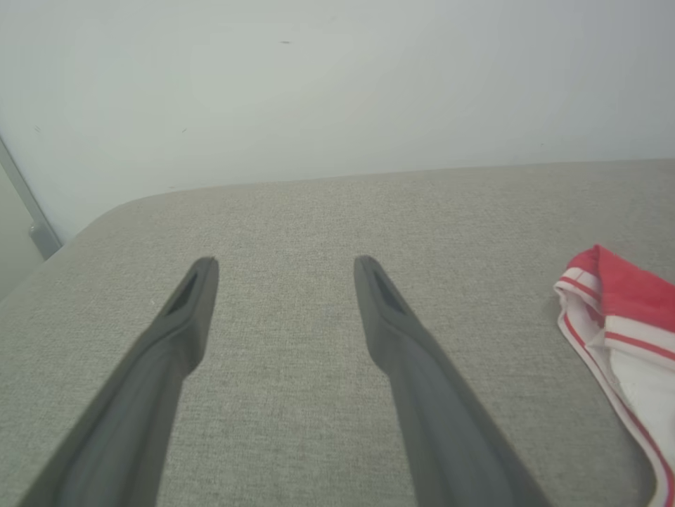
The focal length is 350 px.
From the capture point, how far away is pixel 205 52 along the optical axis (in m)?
0.53

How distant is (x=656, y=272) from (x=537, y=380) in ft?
0.47

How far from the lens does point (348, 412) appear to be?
0.20 metres

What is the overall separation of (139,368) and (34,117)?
2.690ft

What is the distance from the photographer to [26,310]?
28.9 cm

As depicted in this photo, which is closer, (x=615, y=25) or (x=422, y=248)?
(x=422, y=248)

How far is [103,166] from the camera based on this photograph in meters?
0.65

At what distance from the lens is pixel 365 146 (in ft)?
2.01

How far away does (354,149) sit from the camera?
61.8 centimetres

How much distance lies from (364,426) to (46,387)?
217 mm

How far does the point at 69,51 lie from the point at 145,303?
555 millimetres

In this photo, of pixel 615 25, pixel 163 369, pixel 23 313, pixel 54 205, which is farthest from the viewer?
pixel 54 205

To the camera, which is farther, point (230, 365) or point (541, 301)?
point (541, 301)

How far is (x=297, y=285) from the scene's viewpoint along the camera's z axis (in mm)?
277

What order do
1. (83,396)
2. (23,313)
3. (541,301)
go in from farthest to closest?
(23,313), (541,301), (83,396)

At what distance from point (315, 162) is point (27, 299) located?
18.68 inches

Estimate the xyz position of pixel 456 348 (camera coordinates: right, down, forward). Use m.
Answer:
(0.074, 0.059, 0.224)

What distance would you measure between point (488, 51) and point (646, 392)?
50.9 cm

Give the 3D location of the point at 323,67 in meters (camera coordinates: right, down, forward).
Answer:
(-0.022, -0.300, 0.541)

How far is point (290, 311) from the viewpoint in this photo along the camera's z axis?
255 mm

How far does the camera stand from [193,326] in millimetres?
79

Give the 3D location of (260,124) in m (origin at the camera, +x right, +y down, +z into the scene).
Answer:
(-0.137, -0.232, 0.594)
